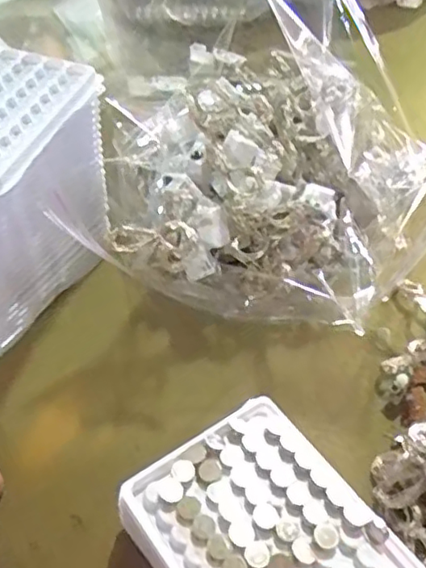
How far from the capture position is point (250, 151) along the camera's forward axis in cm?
40.3

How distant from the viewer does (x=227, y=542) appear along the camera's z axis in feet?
0.947

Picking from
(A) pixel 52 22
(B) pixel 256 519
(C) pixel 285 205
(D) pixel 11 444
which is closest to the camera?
(B) pixel 256 519

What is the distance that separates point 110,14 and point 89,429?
0.482 m

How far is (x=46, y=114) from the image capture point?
36.2 cm

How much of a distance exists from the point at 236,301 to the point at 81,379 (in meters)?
0.111

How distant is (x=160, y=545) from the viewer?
11.66 inches

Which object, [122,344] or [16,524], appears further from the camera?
[122,344]

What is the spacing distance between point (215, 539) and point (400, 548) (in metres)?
0.085

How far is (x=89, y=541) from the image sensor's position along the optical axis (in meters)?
0.324

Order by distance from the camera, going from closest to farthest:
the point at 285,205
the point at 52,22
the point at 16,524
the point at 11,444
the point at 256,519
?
the point at 256,519
the point at 16,524
the point at 11,444
the point at 285,205
the point at 52,22

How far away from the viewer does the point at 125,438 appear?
36.5 cm

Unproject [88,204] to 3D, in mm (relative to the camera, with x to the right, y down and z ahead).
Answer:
(-85, -54, 422)

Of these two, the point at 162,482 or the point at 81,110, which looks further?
the point at 81,110

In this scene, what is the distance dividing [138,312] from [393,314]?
0.174 meters

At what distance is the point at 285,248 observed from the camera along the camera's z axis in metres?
0.423

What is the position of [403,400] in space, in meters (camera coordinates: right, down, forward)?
(0.113, 0.069, 0.376)

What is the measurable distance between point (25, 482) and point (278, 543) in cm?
14.5

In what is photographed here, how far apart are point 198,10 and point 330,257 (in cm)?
36.8

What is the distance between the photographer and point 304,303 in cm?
41.8

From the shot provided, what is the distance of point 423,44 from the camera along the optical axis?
0.676 metres

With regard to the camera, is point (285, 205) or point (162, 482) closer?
point (162, 482)

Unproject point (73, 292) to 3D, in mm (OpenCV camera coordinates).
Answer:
(-99, 6, 440)
